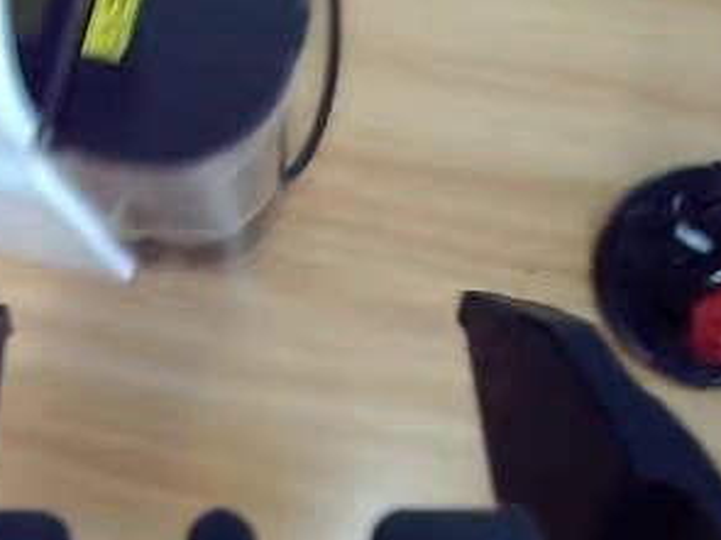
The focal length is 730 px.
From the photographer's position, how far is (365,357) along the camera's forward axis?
372mm

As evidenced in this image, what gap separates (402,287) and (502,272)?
0.051 m

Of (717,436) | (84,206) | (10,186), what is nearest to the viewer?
(10,186)

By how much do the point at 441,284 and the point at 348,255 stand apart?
49 millimetres

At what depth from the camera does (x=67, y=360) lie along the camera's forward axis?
0.351m

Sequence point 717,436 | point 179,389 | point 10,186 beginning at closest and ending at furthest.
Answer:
point 10,186, point 179,389, point 717,436

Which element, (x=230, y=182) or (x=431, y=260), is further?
(x=431, y=260)

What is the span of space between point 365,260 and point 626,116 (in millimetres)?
154

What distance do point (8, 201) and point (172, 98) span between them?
0.083 meters

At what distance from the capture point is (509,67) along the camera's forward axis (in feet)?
1.361

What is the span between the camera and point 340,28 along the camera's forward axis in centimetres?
40.9

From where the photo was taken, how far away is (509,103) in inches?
16.17

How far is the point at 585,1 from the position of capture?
1.403 feet

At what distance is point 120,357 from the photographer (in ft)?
1.166

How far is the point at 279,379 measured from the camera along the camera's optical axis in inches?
14.32

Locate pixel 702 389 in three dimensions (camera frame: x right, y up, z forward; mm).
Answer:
(165, -60, 389)

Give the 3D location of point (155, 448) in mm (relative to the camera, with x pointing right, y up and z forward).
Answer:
(-102, -89, 348)

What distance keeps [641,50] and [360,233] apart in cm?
17.6

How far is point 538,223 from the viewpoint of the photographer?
398 millimetres

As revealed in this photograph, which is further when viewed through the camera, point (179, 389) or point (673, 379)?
point (673, 379)

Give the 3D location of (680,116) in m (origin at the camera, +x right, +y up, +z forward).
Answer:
(0.161, 0.077, 0.420)

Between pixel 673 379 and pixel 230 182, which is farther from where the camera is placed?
pixel 673 379

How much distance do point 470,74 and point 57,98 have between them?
255 millimetres
